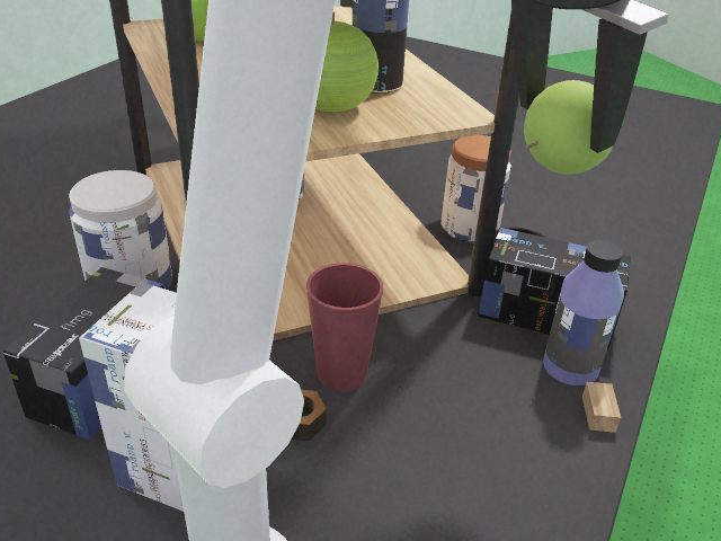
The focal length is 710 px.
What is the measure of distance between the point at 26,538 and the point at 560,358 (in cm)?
46.0

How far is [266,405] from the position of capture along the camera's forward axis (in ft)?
1.130

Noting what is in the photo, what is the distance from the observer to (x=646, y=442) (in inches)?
70.10

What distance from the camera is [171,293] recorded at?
0.506m

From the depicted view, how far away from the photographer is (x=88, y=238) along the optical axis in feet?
2.221

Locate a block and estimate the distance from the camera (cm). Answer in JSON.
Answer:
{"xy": [601, 407], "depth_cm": 61.5}

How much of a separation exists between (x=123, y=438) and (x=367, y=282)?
236 mm

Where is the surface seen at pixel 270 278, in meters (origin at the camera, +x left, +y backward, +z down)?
(0.040, -0.321, 0.004)

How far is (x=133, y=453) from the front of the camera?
20.46 inches

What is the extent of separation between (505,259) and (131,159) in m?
0.560

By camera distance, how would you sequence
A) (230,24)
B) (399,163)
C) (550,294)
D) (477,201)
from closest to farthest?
1. (230,24)
2. (550,294)
3. (477,201)
4. (399,163)

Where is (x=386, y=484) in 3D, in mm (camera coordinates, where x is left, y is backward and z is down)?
(-21, -565, 170)

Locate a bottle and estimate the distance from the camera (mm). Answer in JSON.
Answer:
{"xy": [585, 316], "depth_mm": 616}

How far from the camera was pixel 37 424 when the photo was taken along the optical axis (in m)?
0.602

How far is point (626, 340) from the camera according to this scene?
0.717 m

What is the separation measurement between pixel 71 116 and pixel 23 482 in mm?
687

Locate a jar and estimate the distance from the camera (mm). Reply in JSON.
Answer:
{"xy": [121, 225], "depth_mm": 671}

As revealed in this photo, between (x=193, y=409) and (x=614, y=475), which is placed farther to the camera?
(x=614, y=475)

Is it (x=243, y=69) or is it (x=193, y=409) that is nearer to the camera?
(x=243, y=69)

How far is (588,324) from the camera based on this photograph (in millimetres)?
619
